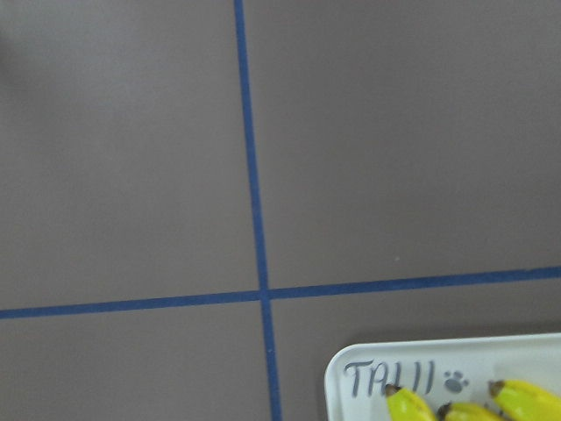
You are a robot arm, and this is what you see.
The front-to-back separation from pixel <526, 374> back to pixel <140, 381> is 0.062 metres.
Along the camera's viewing axis, pixel <463, 93> is 0.385 metres out.
The camera is separated from pixel <317, 148> by 0.404 metres.
The straight-line distance between pixel <126, 90> and pixel <375, 389> is 0.399 metres.
The scene depth at pixel <126, 90> is 0.454 metres.
Relative to the camera, pixel <449, 34> sits at a depth of 0.396 metres.
